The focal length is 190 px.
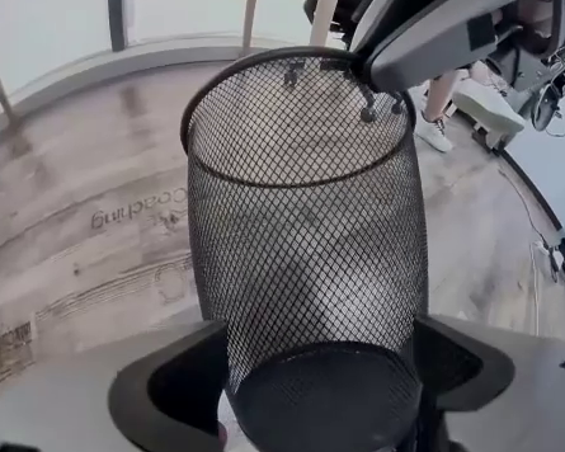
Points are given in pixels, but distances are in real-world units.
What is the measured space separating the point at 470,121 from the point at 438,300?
2.995m

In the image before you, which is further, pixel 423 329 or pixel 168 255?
pixel 168 255

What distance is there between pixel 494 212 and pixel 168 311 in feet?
4.093

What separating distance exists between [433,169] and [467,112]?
27.3cm

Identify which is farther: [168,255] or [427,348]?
[168,255]

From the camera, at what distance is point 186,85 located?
0.641 metres

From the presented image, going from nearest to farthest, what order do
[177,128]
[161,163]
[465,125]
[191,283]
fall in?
[191,283], [161,163], [177,128], [465,125]

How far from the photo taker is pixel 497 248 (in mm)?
450

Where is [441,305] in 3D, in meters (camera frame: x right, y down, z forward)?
(0.346, 0.184, 0.318)

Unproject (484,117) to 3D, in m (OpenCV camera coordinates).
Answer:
(0.675, -0.393, 0.380)

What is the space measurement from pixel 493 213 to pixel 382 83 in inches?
41.80

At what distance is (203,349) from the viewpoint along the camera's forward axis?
79 mm

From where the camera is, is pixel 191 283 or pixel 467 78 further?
pixel 467 78

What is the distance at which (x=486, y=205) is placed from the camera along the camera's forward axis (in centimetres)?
59.8

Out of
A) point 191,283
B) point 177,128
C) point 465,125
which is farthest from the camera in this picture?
point 465,125

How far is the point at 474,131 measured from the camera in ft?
4.778

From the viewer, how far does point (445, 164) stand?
2.258 feet

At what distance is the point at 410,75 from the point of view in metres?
0.062

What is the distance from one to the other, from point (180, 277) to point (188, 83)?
2.535 feet

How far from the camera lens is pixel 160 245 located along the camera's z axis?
31.9 centimetres

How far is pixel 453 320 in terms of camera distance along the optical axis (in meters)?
0.064

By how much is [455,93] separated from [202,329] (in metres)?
0.859

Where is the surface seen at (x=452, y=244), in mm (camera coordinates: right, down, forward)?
(491, 56, 421)
